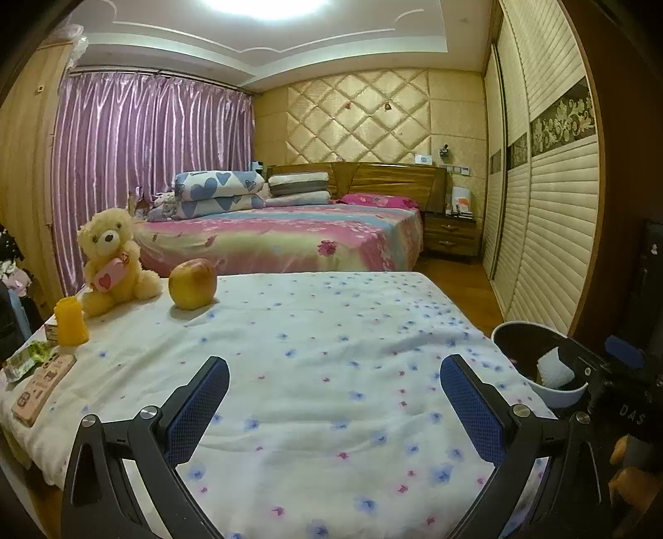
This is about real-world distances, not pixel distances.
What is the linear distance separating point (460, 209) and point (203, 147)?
119.97 inches

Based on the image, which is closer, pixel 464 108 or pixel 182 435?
pixel 182 435

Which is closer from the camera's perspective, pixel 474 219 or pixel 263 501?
pixel 263 501

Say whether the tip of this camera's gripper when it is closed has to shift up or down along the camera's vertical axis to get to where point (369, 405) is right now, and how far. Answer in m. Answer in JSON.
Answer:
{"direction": "down", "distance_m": 0.075}

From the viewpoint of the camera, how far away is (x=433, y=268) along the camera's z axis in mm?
2247

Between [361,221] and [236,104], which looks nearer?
[361,221]

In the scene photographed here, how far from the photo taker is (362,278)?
532 millimetres

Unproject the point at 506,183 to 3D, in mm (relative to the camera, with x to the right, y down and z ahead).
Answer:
(1480, -893, 1767)

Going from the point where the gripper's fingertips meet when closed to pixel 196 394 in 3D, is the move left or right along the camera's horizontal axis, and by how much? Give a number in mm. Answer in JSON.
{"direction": "left", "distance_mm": 47}

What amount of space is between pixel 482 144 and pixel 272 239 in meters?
2.844

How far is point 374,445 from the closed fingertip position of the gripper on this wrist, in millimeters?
110

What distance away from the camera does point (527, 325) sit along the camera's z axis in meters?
0.367

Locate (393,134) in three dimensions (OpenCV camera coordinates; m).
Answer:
(0.696, -1.811, 2.682)

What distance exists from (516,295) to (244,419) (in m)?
1.507

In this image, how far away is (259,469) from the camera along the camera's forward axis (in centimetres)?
15.5

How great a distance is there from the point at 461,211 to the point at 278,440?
9.890ft

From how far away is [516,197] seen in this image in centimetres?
139.9

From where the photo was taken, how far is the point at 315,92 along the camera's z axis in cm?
273.2

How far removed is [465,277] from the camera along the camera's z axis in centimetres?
206.4

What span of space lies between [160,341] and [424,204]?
9.497ft

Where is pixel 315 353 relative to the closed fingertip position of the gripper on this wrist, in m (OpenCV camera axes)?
(-0.023, 0.043, 0.168)

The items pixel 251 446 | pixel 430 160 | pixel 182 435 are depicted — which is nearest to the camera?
pixel 182 435

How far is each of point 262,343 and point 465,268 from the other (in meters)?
2.446

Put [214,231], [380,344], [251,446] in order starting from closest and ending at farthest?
[251,446], [380,344], [214,231]

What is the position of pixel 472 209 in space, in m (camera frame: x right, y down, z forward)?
(1.633, -0.915, 2.691)

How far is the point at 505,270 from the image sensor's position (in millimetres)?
1579

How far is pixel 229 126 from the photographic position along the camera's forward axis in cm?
272.7
